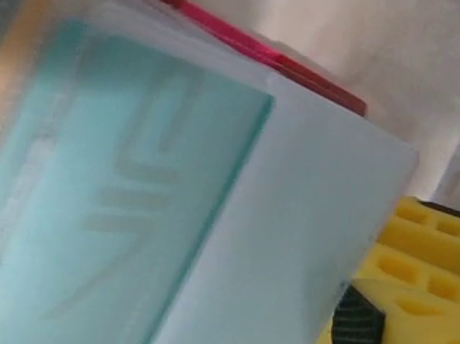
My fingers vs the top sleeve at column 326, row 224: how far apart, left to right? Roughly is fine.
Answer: About 4 cm right.
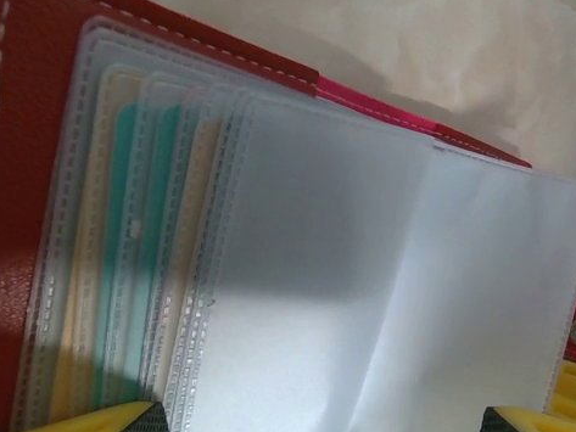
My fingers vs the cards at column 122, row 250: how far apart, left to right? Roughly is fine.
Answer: About 3 cm left.
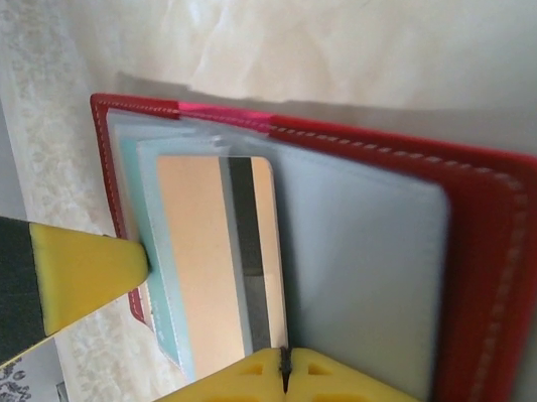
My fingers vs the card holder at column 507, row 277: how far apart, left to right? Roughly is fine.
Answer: About 3 cm right.
